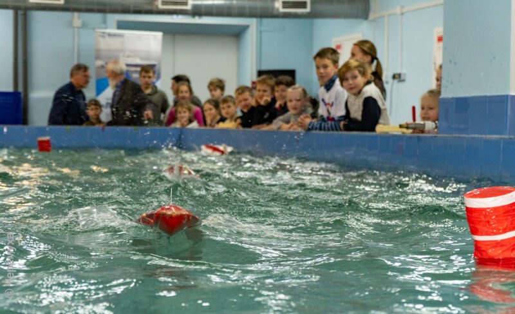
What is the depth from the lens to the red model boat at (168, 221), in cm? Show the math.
Opposite edges: (138, 219), (199, 220)
True size across the view ≈ 22.6 cm
Apparent size = √((199 - 138)² + (220 - 219)²) = 61 px
Focal length ≈ 710 px
Depth = focal length × true size / apparent size = 710 × 22.6 / 61 = 263.0 cm
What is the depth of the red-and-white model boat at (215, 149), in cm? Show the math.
Opposite edges: (200, 148), (233, 149)
True size across the view ≈ 31.7 cm
Apparent size = √((233 - 200)² + (149 - 148)²) = 33 px
Depth = focal length × true size / apparent size = 710 × 31.7 / 33 = 682.0 cm
